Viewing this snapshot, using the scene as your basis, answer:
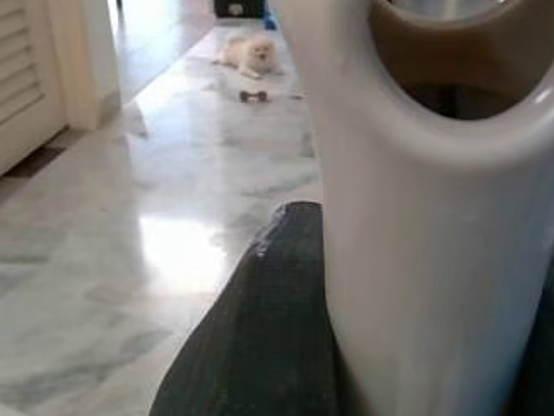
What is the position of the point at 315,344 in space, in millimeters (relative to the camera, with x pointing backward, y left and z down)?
(-66, -4, 13)

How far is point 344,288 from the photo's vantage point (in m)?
0.064

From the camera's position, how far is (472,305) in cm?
6.0

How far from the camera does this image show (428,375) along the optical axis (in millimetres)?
65

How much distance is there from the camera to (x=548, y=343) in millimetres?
68

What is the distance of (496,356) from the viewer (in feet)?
0.214

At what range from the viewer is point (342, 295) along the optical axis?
65 millimetres

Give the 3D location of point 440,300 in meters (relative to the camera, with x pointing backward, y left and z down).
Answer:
(-0.059, -0.014, 0.008)

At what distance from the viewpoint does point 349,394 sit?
0.069 meters

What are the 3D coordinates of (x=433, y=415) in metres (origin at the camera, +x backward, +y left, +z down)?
(-0.069, -0.016, 0.021)

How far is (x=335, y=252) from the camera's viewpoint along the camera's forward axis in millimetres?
64

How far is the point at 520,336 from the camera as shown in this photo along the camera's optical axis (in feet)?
0.218
